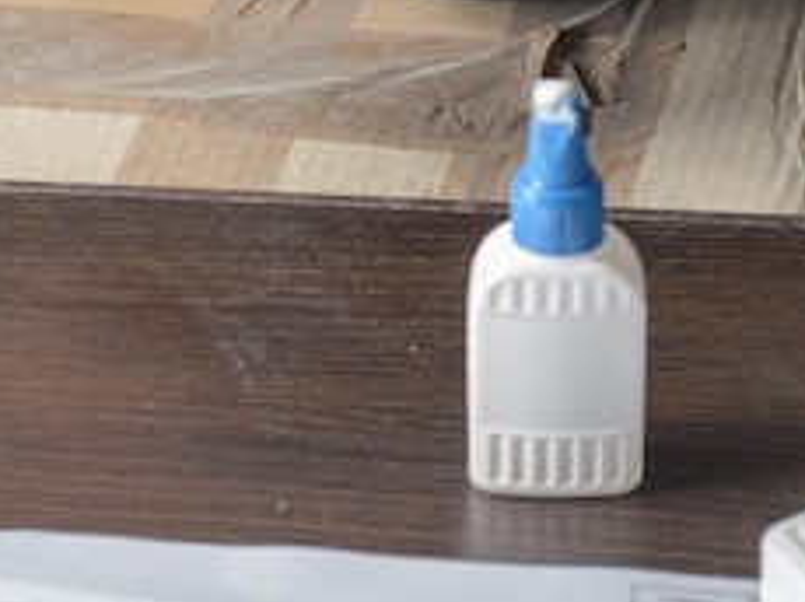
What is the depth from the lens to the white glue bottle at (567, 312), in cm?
107.6
